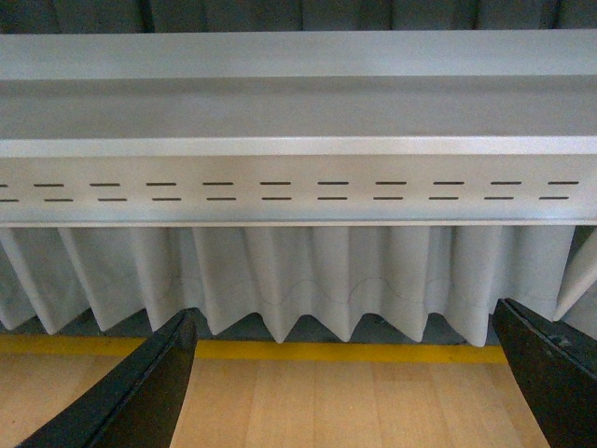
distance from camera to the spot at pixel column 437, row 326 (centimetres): 77.0
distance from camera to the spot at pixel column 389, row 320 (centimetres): 77.3
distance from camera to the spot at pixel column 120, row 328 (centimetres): 76.6
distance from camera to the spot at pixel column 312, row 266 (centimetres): 79.1
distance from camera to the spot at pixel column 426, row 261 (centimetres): 73.2
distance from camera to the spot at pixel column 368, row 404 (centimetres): 70.0
